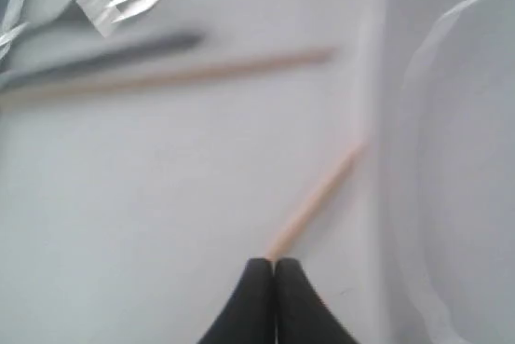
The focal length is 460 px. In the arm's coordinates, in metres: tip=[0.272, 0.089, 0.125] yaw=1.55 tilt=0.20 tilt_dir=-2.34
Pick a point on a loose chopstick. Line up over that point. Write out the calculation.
Loose chopstick: pixel (317, 201)
Going straight down, the gripper lands at: (296, 206)
Error right in the image ~ 0.011 m
Error up in the image ~ 0.003 m
Image right, in the arm's axes = (cos(yaw), sin(yaw)) = (cos(1.55), sin(1.55)) = (0.021, 1.000)
Image up, in the arm's axes = (-sin(yaw), cos(yaw)) = (-1.000, 0.021)
Move = error right * image right + error up * image up = 0.011 * (0.021, 1.000) + 0.003 * (-1.000, 0.021) = (-0.003, 0.011) m
New position = tip + move = (0.272, 0.089) + (-0.003, 0.011) = (0.269, 0.100) m
Length of the move = sqrt((-0.003)**2 + 0.011**2) = 0.011 m
Lined up to begin with (within 0.02 m)? 0.011 < 0.02, so yes
